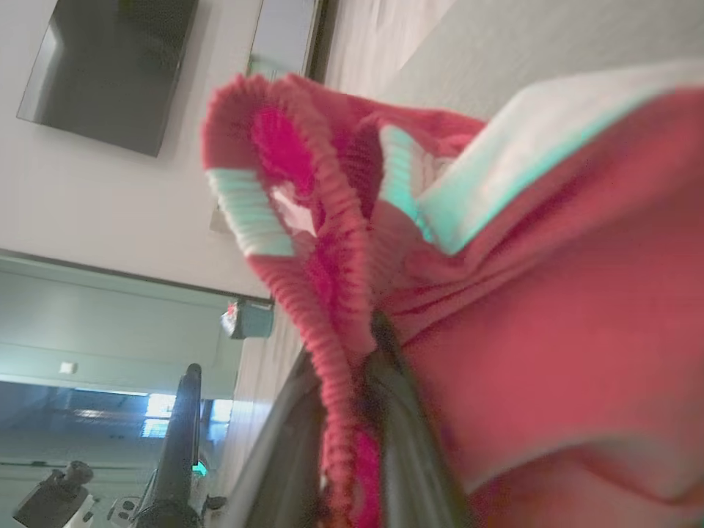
Between pixel [45, 226] and pixel [529, 72], the object deeper in the scene is pixel [45, 226].
As the crow flies, pixel [117, 159] to pixel [473, 34] is 210 cm.
Pixel [117, 159] is at a depth of 187 cm.
Pixel [473, 34] appears at a camera distance of 26 cm.
Pixel [570, 64] has a depth from the camera of 16 cm.
From the camera's viewpoint, the closer of pixel [47, 103] and pixel [400, 96] is pixel [400, 96].
